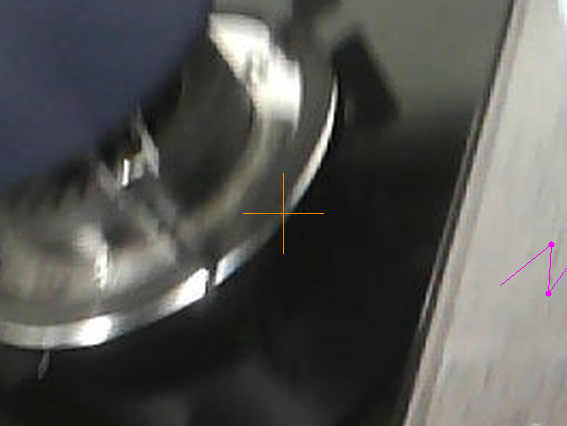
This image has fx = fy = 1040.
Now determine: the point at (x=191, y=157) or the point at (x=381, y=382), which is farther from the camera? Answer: point at (x=191, y=157)
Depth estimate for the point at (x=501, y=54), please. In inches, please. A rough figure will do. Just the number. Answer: 16
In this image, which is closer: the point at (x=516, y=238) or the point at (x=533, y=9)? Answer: point at (x=516, y=238)
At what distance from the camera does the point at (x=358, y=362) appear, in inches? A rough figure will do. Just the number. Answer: 13
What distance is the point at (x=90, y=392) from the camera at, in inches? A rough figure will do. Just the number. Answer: 15
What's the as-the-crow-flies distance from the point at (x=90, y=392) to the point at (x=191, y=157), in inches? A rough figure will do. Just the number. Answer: 4
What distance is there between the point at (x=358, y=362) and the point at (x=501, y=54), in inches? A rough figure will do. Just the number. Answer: 6
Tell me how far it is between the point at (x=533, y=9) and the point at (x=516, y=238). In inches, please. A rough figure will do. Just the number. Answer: 5
